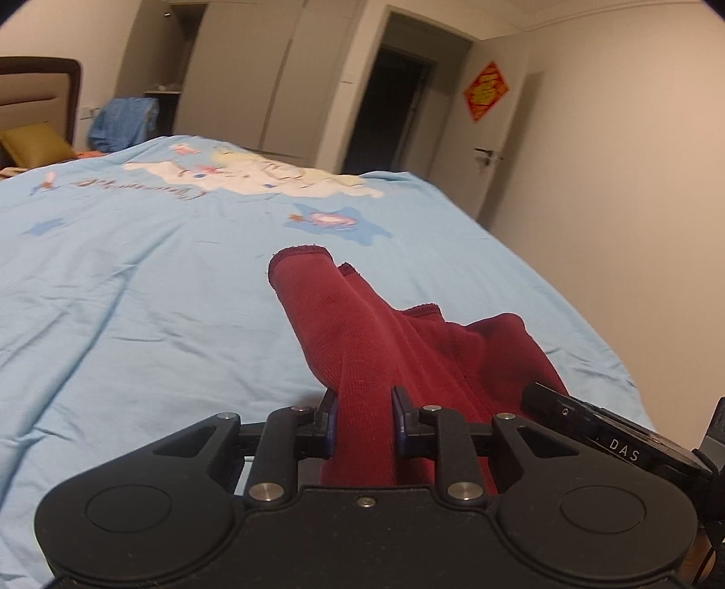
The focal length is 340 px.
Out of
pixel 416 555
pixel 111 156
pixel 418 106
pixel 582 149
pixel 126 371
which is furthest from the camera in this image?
pixel 418 106

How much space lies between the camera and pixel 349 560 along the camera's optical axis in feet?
0.153

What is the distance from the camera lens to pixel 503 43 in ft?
6.014

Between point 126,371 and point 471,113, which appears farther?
point 471,113

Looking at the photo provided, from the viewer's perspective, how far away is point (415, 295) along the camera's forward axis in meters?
0.568

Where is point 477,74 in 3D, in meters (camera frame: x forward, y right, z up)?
(2.175, 0.888, 1.929)

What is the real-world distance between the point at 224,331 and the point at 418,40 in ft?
13.622

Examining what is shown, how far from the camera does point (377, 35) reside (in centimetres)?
212.2

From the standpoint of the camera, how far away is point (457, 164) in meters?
2.439

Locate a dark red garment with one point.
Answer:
(408, 335)

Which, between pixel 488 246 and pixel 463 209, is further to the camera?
pixel 463 209

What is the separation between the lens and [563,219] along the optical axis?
182.3cm

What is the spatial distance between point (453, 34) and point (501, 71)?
2.517 feet

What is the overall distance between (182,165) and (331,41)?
201.0 centimetres

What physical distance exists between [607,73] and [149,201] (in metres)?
2.424

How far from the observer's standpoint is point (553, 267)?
188.8 cm

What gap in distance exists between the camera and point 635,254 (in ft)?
4.183

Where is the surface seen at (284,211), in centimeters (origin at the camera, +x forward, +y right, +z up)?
(79.2, -20.4, 24.4)

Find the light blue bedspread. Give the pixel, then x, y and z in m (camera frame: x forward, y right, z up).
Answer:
(136,295), at (0.350, -0.286, 0.020)
